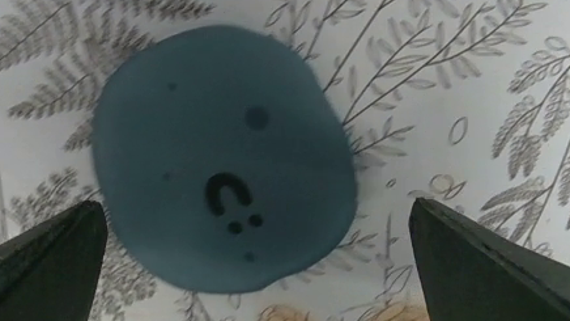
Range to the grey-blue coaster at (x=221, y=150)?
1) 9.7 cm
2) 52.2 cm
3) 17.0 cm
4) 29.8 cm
3
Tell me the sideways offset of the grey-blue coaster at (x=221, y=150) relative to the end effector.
left 1.1 cm
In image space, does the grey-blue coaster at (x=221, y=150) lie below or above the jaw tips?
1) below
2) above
2
